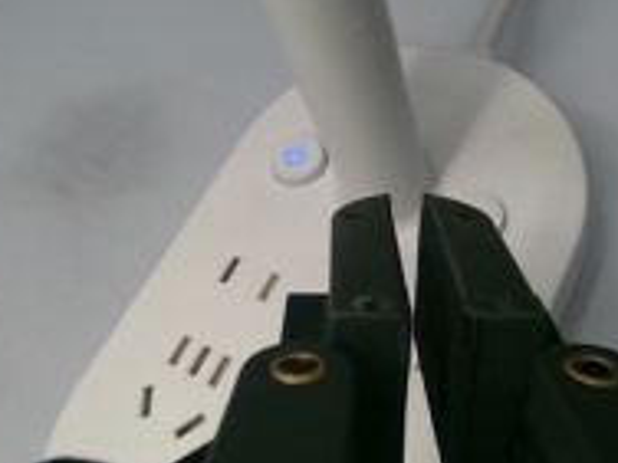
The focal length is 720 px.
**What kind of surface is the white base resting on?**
It is resting on a plain, pale grey surface with a darker smudge on it.

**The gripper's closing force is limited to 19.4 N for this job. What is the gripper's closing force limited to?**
19.4 N

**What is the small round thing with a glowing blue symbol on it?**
A power button

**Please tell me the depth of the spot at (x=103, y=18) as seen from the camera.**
11.6 inches.

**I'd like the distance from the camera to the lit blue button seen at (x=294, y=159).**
7.7 inches.

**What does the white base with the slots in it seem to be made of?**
It seems to be made of smooth white plastic.

